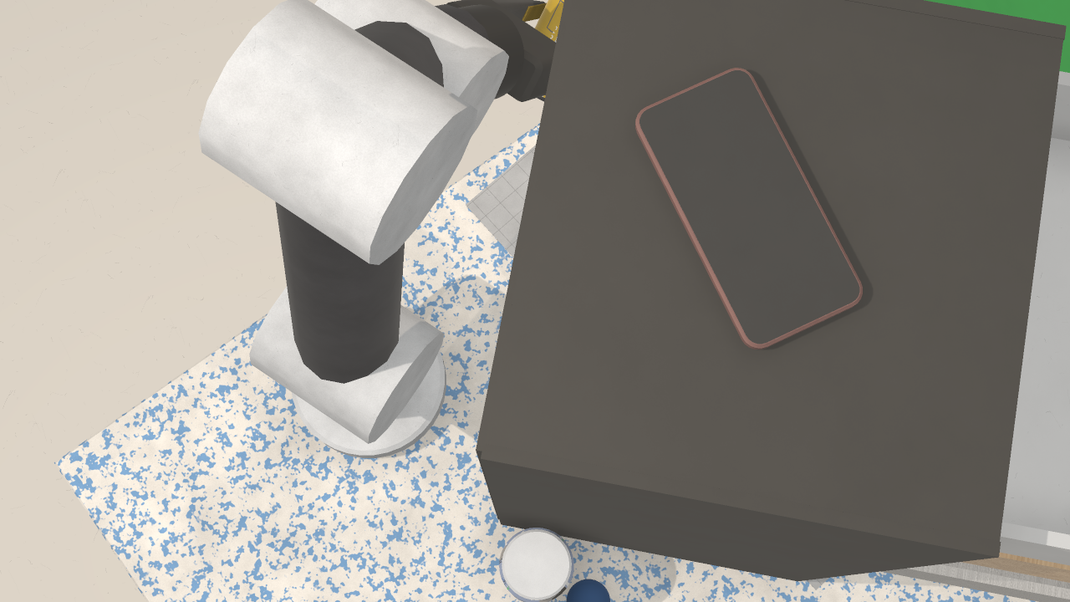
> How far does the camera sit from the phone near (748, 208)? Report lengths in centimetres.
83.8 cm
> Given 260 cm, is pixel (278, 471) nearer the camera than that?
yes
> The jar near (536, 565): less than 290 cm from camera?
yes
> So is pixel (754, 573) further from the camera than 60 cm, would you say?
yes
